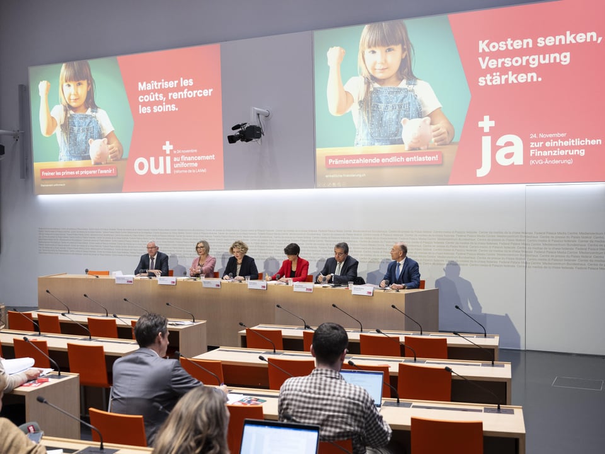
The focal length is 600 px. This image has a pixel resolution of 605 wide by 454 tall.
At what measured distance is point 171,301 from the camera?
26.4 feet

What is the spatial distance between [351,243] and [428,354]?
4117 mm

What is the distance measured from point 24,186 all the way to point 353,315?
8128 mm

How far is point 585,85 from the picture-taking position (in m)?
7.48

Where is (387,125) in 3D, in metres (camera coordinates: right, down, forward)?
(1.21, -1.45, 8.62)

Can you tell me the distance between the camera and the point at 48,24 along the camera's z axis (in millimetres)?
11680

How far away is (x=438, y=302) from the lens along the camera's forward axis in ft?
25.8

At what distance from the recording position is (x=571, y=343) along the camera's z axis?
307 inches

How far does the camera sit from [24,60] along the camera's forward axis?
39.1ft

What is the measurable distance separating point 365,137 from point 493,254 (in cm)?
243

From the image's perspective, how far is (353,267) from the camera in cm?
795

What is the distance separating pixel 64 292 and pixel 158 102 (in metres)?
3.60

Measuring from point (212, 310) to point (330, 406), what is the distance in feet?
17.5

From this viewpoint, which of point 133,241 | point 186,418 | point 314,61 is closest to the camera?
point 186,418

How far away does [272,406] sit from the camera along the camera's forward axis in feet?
11.5

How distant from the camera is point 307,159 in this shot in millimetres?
9211

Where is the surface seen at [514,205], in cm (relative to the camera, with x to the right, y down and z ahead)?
(284, -29, 806)

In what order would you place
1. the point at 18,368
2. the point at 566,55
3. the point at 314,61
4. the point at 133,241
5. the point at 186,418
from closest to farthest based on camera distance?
the point at 186,418 < the point at 18,368 < the point at 566,55 < the point at 314,61 < the point at 133,241

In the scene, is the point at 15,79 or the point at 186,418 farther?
the point at 15,79

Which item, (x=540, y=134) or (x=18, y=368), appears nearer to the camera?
(x=18, y=368)

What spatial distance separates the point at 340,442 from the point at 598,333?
19.6 feet

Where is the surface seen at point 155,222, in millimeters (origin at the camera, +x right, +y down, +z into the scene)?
(-2601, -84, 10641)
